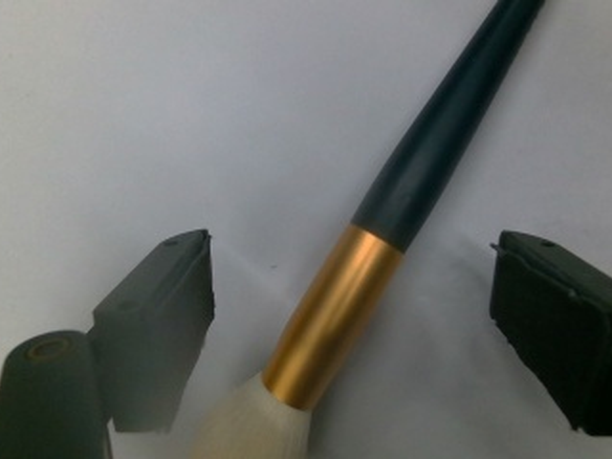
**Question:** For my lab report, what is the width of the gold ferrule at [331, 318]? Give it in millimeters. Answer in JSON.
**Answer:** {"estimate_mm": 17}

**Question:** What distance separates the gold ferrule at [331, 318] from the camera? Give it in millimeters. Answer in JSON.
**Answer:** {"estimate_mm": 106}

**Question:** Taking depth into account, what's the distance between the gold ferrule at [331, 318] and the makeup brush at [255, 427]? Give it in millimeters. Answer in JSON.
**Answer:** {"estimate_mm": 32}

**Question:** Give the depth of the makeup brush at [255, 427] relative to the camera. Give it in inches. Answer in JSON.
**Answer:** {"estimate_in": 4.0}

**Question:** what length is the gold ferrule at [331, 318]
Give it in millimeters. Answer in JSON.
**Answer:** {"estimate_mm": 48}

